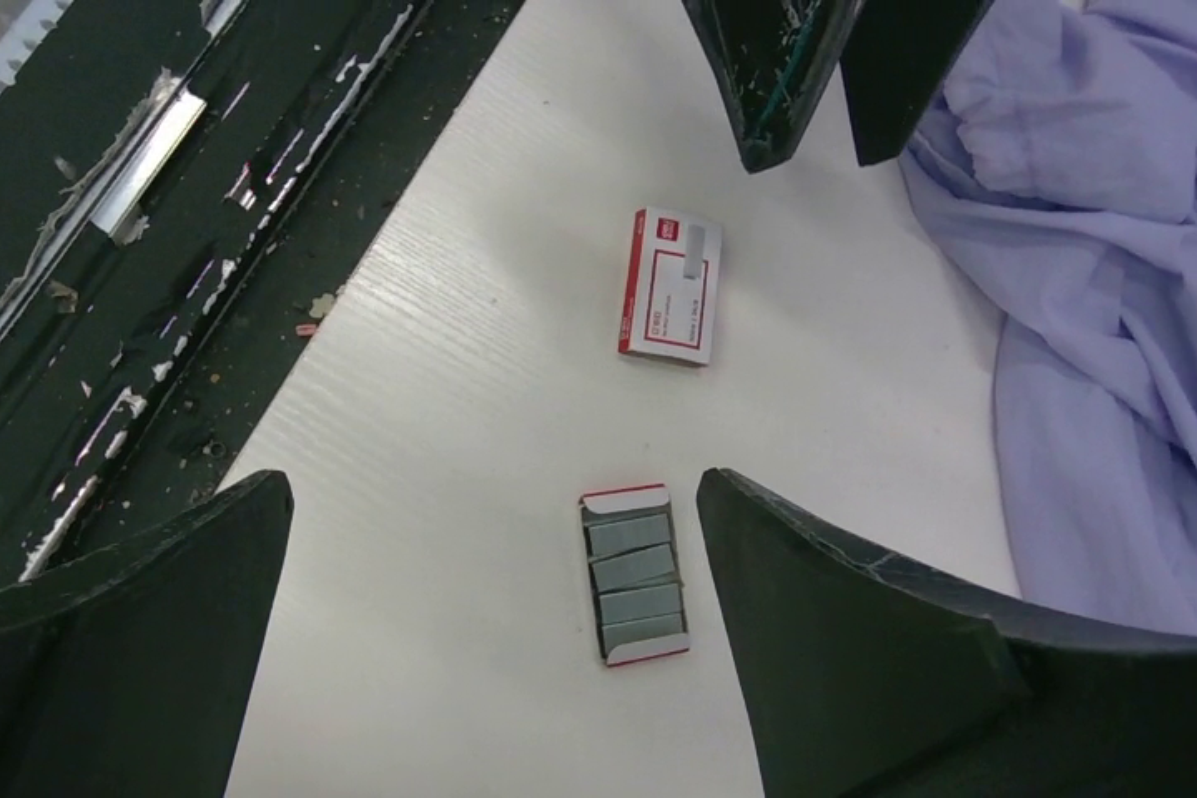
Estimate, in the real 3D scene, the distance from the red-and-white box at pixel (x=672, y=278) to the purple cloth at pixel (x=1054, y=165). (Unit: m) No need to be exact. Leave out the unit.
0.17
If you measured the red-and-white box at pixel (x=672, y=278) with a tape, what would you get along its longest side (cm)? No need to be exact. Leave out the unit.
7
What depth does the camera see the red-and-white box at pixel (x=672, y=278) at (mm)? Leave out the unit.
325
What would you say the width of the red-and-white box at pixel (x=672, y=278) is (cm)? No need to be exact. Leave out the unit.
4
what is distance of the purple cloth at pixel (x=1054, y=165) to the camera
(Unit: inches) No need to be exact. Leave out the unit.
12
